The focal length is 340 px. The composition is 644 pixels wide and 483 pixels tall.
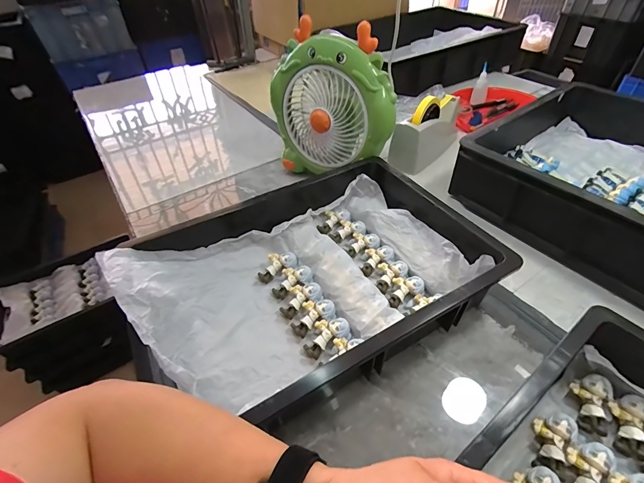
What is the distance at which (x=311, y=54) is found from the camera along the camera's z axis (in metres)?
0.558

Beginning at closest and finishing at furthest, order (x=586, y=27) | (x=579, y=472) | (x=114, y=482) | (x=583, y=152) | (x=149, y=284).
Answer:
(x=114, y=482) < (x=579, y=472) < (x=149, y=284) < (x=583, y=152) < (x=586, y=27)

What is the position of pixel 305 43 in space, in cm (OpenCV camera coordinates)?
(-2.7, -33.6, 57.0)

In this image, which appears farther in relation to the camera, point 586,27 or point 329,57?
point 586,27

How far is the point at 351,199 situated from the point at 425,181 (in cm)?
19.2

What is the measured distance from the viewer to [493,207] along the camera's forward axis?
58.3 centimetres

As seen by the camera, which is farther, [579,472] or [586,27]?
[586,27]

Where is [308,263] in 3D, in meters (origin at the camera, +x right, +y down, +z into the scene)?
(-0.020, 0.035, 0.524)

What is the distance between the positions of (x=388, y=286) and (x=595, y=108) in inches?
25.23

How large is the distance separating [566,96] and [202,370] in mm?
890

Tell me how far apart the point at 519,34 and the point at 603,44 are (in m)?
1.272

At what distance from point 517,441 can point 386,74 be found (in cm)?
52.0

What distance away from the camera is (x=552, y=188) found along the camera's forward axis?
19.21 inches

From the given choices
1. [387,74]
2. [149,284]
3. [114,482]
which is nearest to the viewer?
[114,482]

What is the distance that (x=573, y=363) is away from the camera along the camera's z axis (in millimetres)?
385

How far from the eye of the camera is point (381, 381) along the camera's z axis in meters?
0.408

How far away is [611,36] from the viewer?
1.814 meters

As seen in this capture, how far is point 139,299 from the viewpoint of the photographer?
1.354ft

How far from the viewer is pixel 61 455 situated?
223 mm

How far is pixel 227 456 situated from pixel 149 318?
22.8cm

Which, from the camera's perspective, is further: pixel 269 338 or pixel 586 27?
pixel 586 27

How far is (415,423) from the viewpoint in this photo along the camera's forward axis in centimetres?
37.4

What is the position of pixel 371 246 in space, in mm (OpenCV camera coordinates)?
(79, 8, 540)
